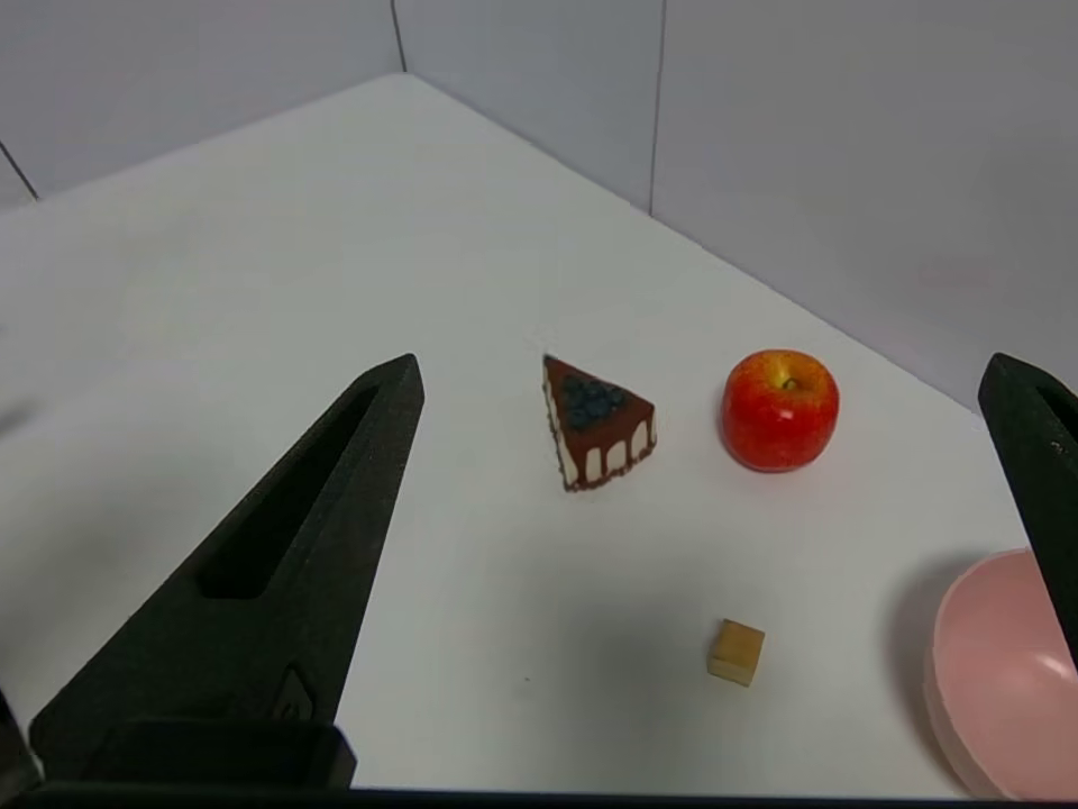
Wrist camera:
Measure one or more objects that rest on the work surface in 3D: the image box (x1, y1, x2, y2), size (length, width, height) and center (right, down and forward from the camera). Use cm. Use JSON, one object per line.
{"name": "wooden cube", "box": [709, 620, 765, 688], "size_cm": [2.6, 2.5, 2.5], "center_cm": [10.8, 14.2, 39.6]}
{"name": "red apple", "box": [721, 349, 840, 472], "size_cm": [6.9, 5.9, 7.1], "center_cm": [15.4, 1.4, 47.2]}
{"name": "chocolate cake slice", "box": [543, 355, 656, 491], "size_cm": [8.6, 6.1, 4.9], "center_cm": [2.8, 2.2, 48.8]}

